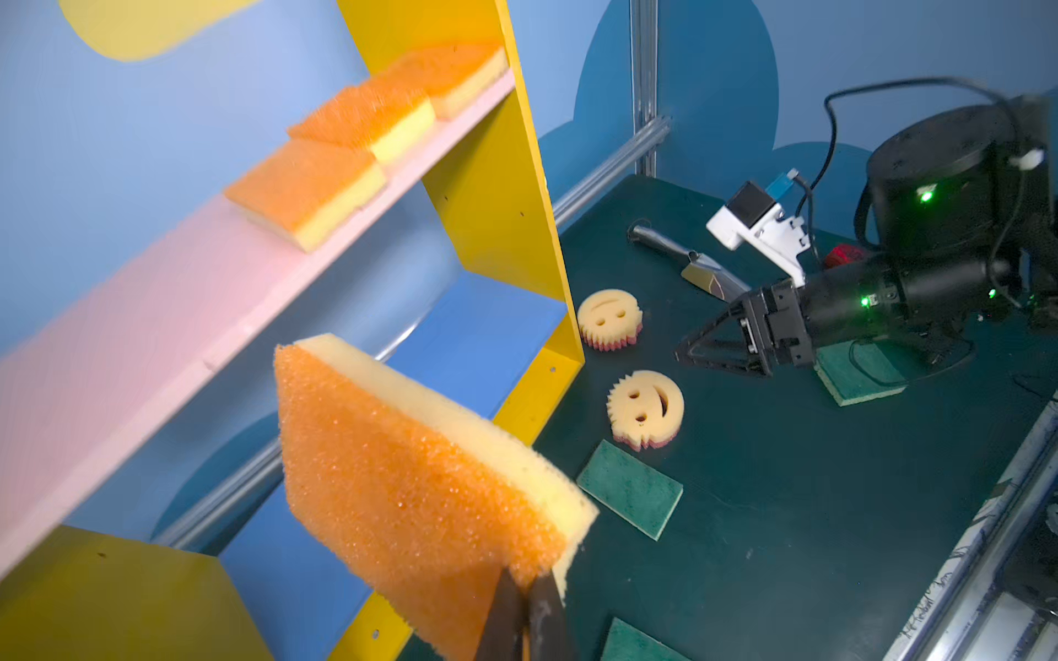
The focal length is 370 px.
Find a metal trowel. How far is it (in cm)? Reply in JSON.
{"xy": [703, 271], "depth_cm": 62.5}
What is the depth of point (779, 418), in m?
0.489
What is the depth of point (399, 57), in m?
0.338
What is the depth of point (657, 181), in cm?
80.5
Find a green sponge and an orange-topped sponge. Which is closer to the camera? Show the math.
Green sponge: at (626, 485), depth ≈ 47.6 cm
Orange-topped sponge: at (420, 492), depth ≈ 10.3 cm
Comparison: 10.3 < 47.6
Closer to the camera: orange-topped sponge
